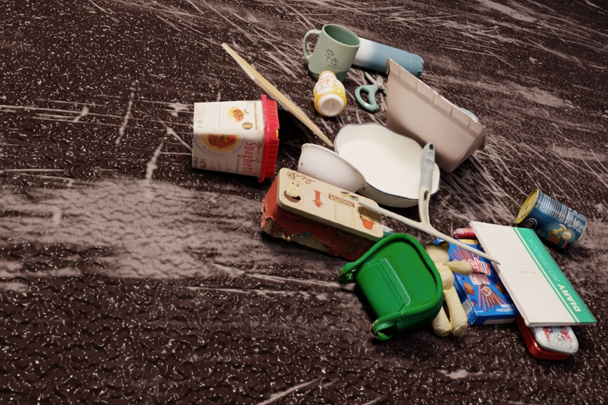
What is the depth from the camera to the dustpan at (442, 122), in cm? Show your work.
Edge pixels: (387, 76), (483, 146)
Real size parallel to the image plane ≈ 23.1 cm
Apparent size = √((483 − 387)² + (146 − 76)²) = 119 px
Focal length ≈ 630 px
Distance from the camera = focal length × real size / apparent size = 630 × 23.1 / 119 = 122.3 cm
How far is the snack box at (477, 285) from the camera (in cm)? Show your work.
Edge pixels: (439, 240), (476, 325)
Real size parallel to the image plane ≈ 14.9 cm
Apparent size = √((476 − 439)² + (325 − 240)²) = 93 px
Distance from the camera = focal length × real size / apparent size = 630 × 14.9 / 93 = 100.9 cm
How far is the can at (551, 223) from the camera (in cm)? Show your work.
Edge pixels: (522, 204), (580, 237)
Real size parallel to the image plane ≈ 12.7 cm
Apparent size = √((580 − 522)² + (237 − 204)²) = 67 px
Distance from the camera = focal length × real size / apparent size = 630 × 12.7 / 67 = 119.4 cm
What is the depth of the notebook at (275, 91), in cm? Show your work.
Edge pixels: (223, 48), (333, 143)
Real size parallel to the image plane ≈ 24.9 cm
Apparent size = √((333 − 223)² + (143 − 48)²) = 145 px
Distance from the camera = focal length × real size / apparent size = 630 × 24.9 / 145 = 108.2 cm
